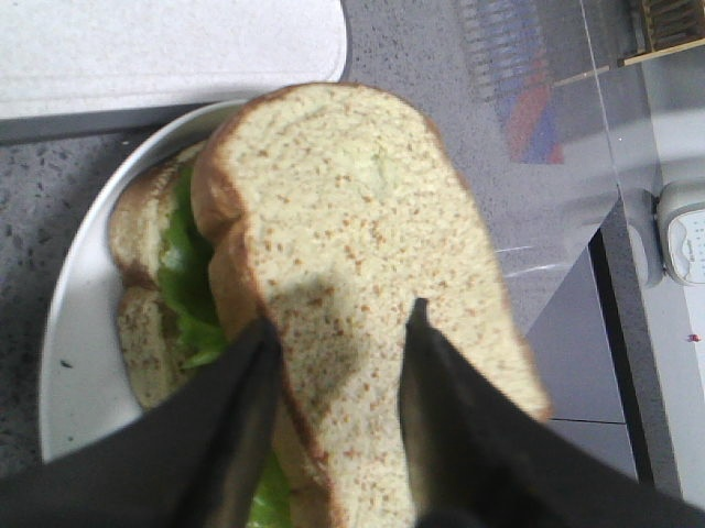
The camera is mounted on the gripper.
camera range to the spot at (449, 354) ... 10 cm
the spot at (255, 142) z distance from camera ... 14 cm
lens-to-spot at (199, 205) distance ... 14 cm
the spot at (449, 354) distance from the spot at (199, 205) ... 7 cm
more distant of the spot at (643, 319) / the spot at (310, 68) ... the spot at (643, 319)
